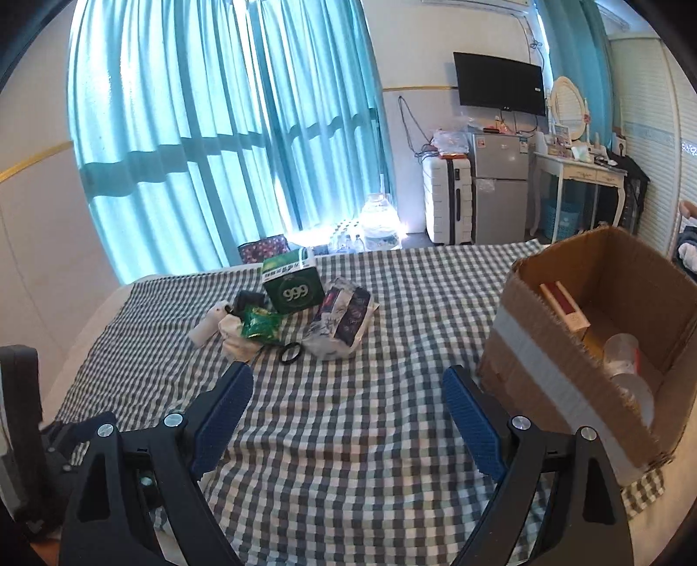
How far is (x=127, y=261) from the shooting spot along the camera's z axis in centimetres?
77.2

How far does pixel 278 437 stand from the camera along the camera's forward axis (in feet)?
0.860

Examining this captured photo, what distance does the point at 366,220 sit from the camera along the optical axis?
5.057 feet

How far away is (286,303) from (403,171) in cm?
171.4

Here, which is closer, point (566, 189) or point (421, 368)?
point (421, 368)

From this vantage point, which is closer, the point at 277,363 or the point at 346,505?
the point at 346,505

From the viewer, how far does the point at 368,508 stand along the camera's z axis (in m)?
0.187

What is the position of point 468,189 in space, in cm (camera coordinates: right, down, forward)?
(72.8, -62.1, 142.5)

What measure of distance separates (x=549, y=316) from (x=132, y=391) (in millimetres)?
577

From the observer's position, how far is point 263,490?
21.3cm

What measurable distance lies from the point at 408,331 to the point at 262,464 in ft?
0.841

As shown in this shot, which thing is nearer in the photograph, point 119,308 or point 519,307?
point 519,307

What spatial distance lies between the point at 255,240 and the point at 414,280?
5.264 feet

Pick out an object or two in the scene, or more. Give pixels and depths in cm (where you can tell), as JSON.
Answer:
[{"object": "cardboard box", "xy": [566, 383], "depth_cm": 13.7}, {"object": "clear cup", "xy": [621, 357]}, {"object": "red-and-white carton", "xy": [564, 307], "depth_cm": 20.1}]

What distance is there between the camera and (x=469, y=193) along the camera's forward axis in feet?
4.725

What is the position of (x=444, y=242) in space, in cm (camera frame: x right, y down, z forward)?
(63.6, -32.9, 166.3)

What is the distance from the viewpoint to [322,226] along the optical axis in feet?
7.205

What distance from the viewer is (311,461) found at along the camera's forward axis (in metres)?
0.241
